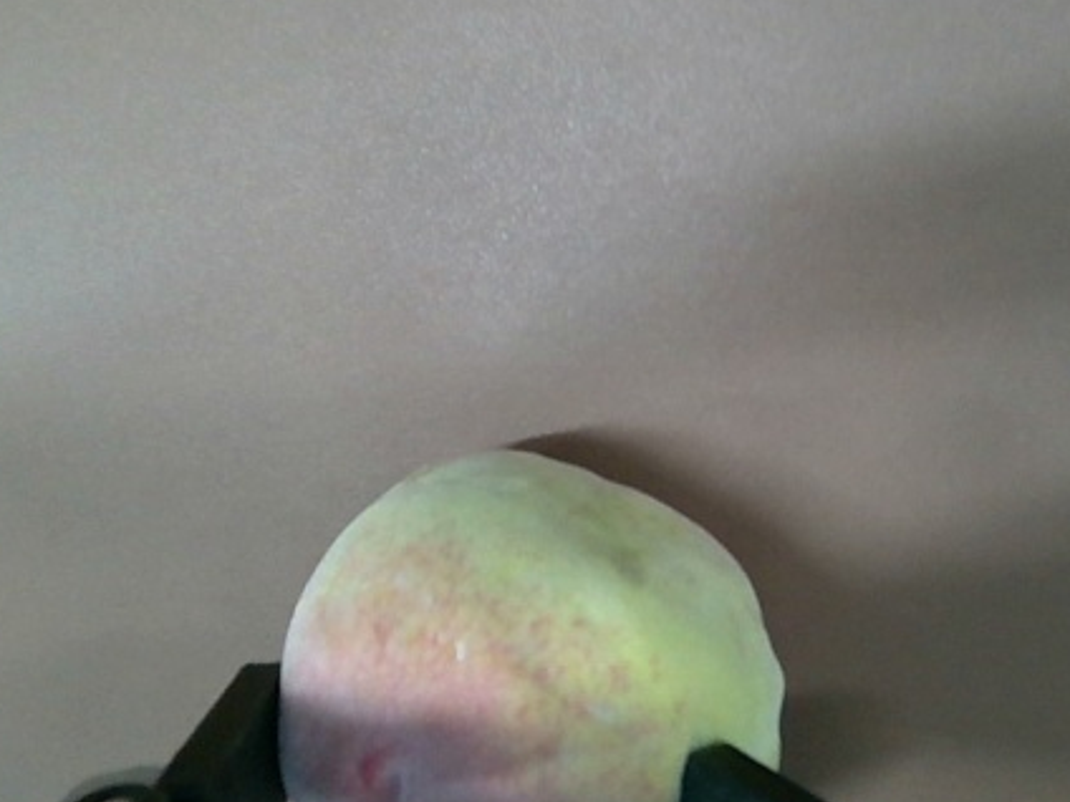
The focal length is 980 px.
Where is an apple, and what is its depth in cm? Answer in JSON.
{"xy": [521, 641], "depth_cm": 12.6}
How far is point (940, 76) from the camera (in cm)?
15.1
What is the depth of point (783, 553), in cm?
17.2
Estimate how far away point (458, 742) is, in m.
0.12
